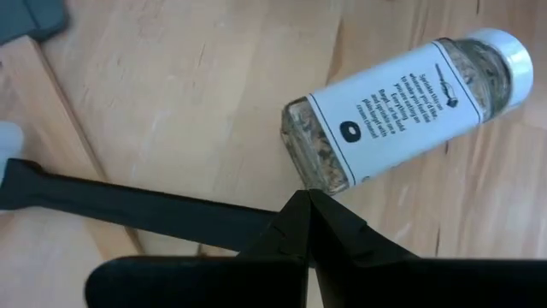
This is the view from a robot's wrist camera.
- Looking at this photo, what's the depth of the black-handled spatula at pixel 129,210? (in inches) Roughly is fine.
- ~5 inches
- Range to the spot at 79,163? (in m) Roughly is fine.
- ~0.14 meters
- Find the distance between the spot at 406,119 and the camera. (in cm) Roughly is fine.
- ~11 centimeters
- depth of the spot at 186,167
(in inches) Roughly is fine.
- ~6 inches
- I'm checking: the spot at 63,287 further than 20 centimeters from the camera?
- no
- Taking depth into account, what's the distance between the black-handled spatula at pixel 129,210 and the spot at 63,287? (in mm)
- ~54 millimeters
